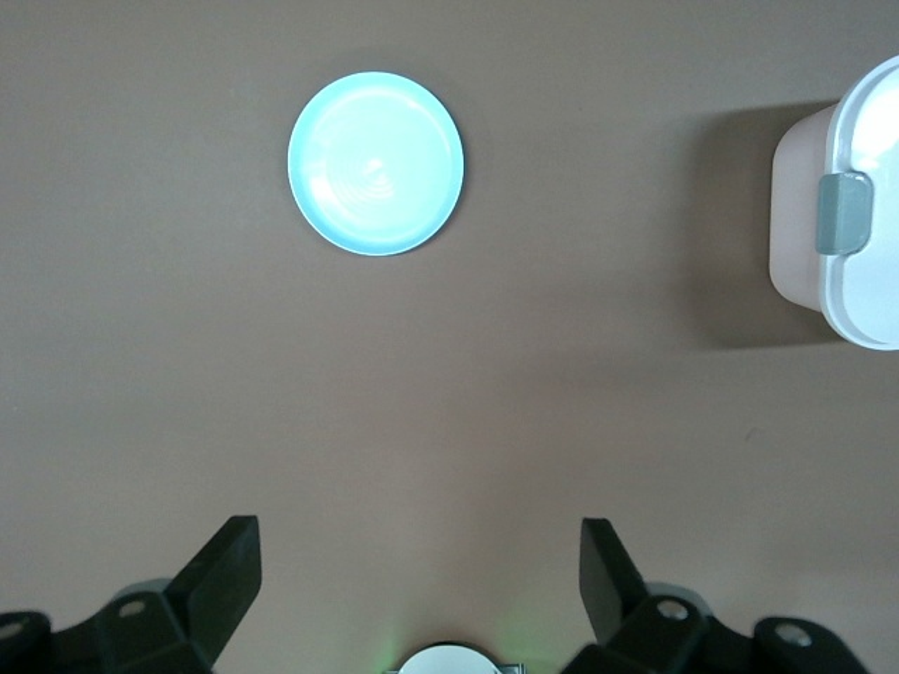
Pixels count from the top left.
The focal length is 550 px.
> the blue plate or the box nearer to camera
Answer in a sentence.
The box is closest.
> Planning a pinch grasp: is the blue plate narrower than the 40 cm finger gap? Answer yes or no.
yes
